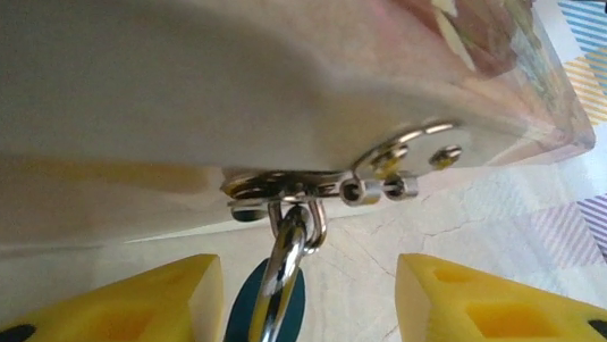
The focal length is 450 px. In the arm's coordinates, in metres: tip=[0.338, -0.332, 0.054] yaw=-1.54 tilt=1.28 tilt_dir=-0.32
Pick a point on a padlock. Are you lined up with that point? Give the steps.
Padlock: pixel (269, 313)
Spot straight below the gripper: (204, 307)
Error right in the picture ≈ -0.009 m (measured in the arm's xy plane; from this camera angle, the point appears right of the landing spot)
Error up in the picture ≈ -0.008 m
Picture right, in the arm's axes = (cos(yaw), sin(yaw)) = (cos(-1.54), sin(-1.54)) = (0.031, -1.000)
Picture up, in the arm's axes = (-sin(yaw), cos(yaw)) = (1.000, 0.031)
Move = error right · picture right + error up · picture up = -0.009 · (0.031, -1.000) + (-0.008) · (1.000, 0.031) = (-0.008, 0.009) m
Target = tip + move = (0.338, -0.332) + (-0.008, 0.009) = (0.330, -0.323) m
Distance to move = √((-0.008)² + 0.009²) = 0.012 m
Lined up (within 0.02 m)? 0.012 < 0.02, so yes
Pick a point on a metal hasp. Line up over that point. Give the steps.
Metal hasp: pixel (339, 181)
Spot straight below the gripper: (204, 307)
Error right in the picture ≈ -0.013 m (measured in the arm's xy plane; from this camera angle, the point appears right of the landing spot)
Error up in the picture ≈ 0.011 m
Picture right, in the arm's axes = (cos(yaw), sin(yaw)) = (cos(-1.54), sin(-1.54)) = (0.031, -1.000)
Picture up, in the arm's axes = (-sin(yaw), cos(yaw)) = (1.000, 0.031)
Move = error right · picture right + error up · picture up = -0.013 · (0.031, -1.000) + 0.011 · (1.000, 0.031) = (0.011, 0.013) m
Target = tip + move = (0.338, -0.332) + (0.011, 0.013) = (0.349, -0.319) m
Distance to move = √(0.011² + 0.013²) = 0.017 m
Lined up before moving (within 0.02 m)? 0.017 < 0.02, so yes
